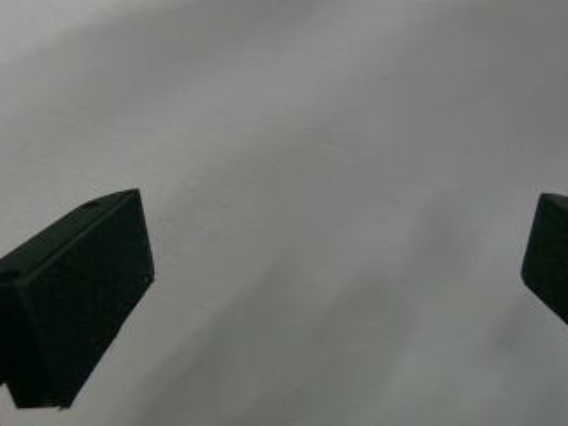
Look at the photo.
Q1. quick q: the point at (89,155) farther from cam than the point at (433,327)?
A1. yes

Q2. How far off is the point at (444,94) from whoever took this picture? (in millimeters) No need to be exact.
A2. ~165 millimeters

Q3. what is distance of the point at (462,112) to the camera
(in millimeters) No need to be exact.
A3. ~160 millimeters

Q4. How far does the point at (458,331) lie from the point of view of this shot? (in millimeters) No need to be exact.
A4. ~120 millimeters

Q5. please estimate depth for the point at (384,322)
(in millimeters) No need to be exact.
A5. ~124 millimeters

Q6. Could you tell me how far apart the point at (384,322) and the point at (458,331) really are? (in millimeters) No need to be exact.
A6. ~24 millimeters

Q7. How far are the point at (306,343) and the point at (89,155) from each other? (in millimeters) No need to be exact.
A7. ~121 millimeters

